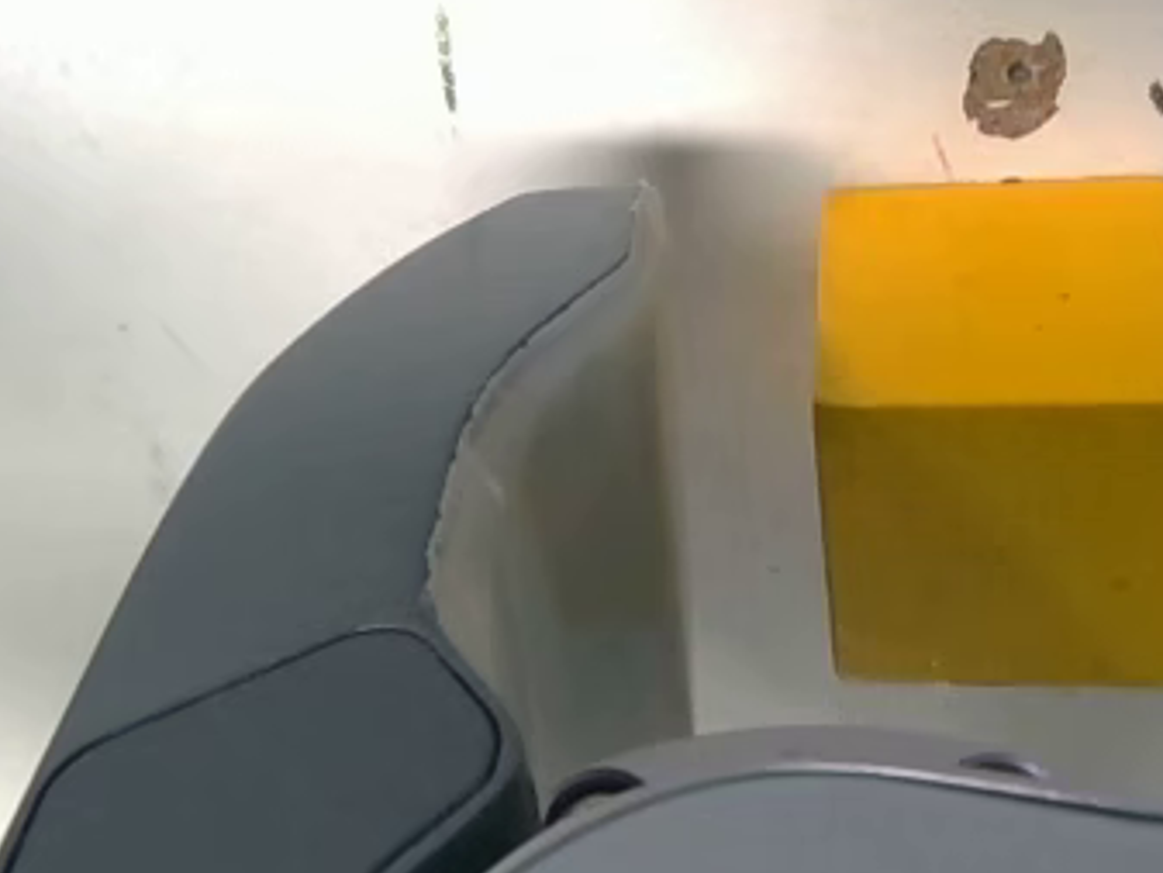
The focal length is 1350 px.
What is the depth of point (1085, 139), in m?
0.149
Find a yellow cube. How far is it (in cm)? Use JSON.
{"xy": [1037, 388], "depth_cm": 12.1}
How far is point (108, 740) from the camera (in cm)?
7.2
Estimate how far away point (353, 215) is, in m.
0.170
